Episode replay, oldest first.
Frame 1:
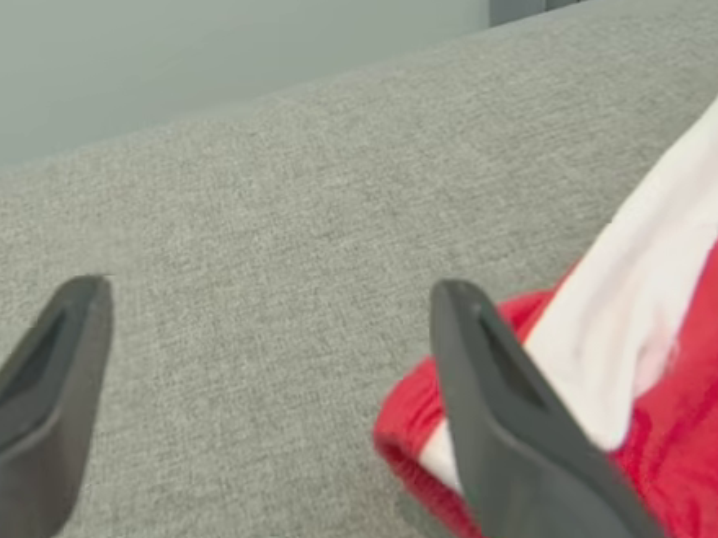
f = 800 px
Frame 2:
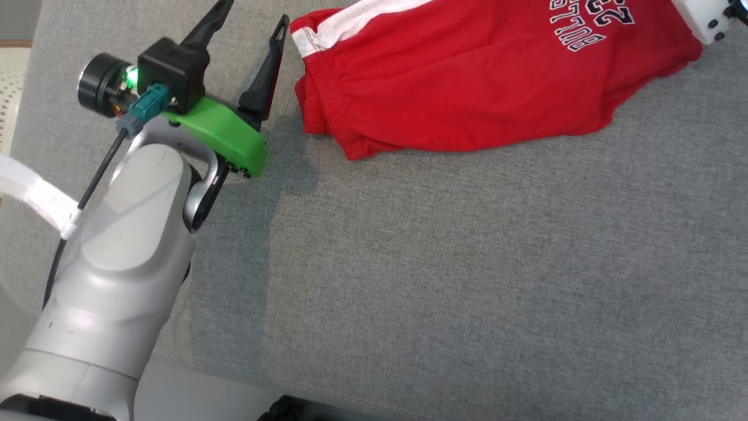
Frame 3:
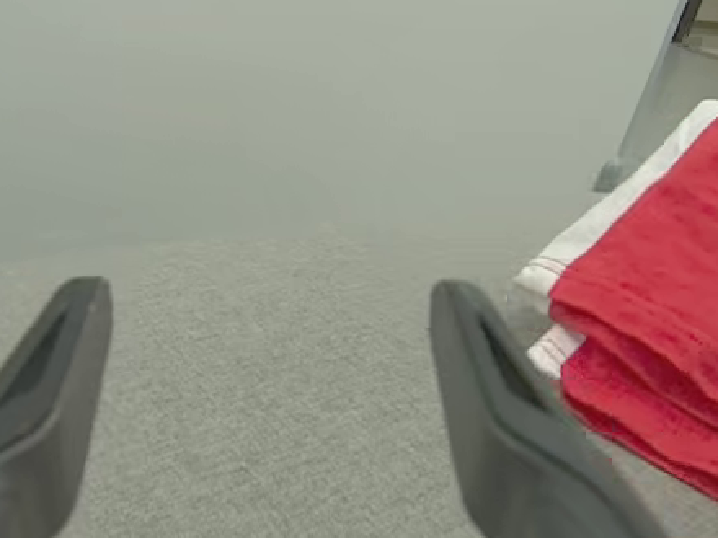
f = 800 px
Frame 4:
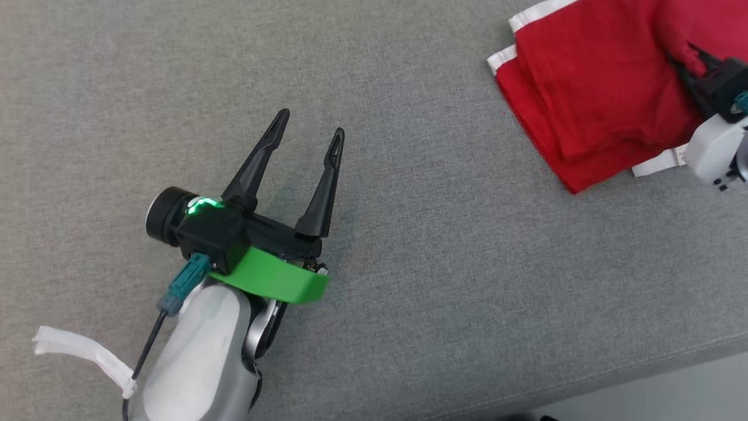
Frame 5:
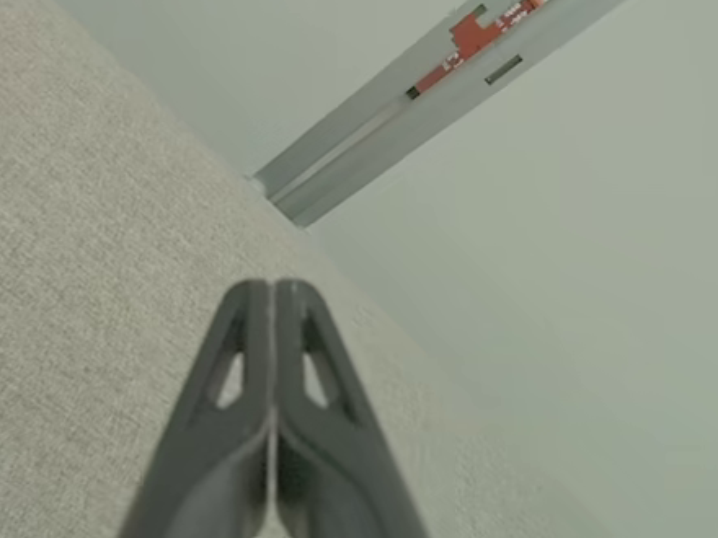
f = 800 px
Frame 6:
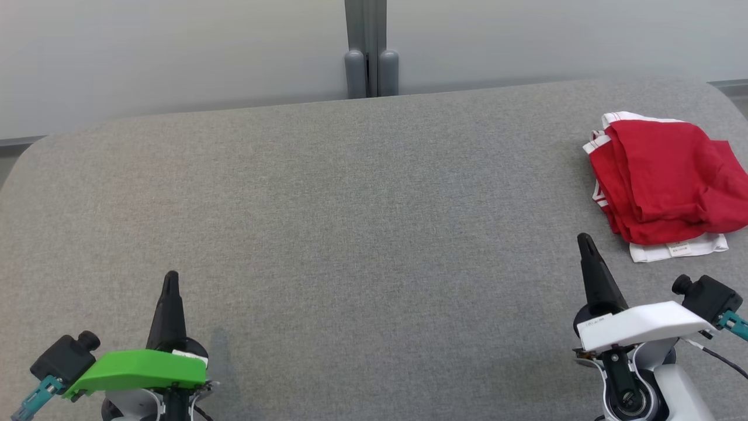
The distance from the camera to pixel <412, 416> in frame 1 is 14 cm.
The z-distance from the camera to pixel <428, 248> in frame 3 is 42 cm.
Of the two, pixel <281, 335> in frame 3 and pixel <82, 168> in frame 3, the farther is pixel <82, 168> in frame 3.
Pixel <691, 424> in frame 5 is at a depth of 94 cm.
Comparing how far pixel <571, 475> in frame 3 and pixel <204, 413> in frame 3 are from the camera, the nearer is pixel <571, 475> in frame 3.
